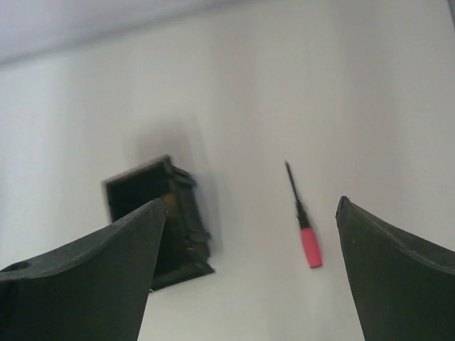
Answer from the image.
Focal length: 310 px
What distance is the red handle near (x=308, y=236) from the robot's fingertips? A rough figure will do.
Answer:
30 cm
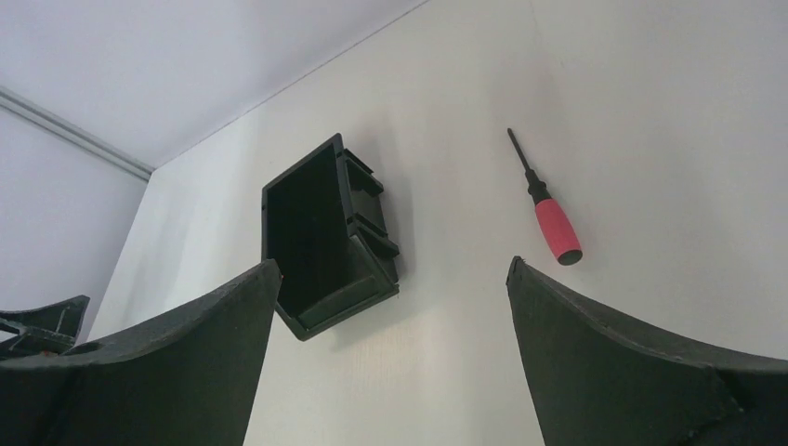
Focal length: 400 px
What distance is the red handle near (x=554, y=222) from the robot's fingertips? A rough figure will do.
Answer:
19 cm
